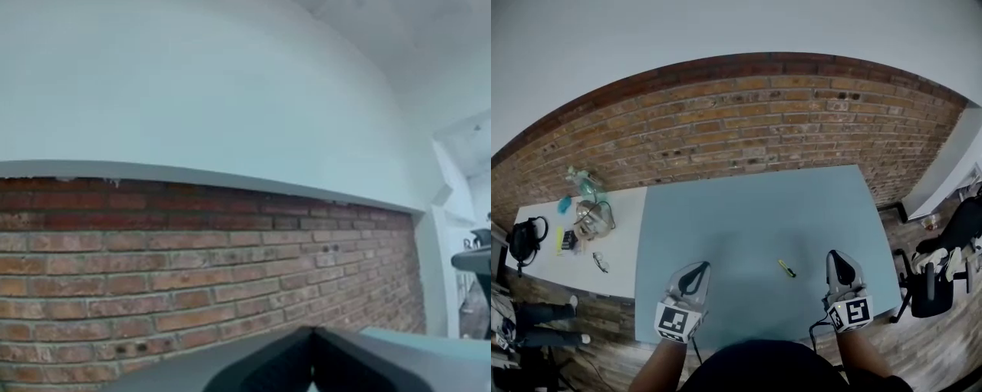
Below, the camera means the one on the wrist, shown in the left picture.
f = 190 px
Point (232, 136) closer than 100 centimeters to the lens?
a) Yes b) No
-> a
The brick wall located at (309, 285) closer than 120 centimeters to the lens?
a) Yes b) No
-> a
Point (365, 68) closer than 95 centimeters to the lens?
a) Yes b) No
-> b
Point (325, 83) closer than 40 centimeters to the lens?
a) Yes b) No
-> b
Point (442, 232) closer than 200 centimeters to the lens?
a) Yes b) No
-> a
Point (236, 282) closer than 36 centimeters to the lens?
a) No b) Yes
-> a
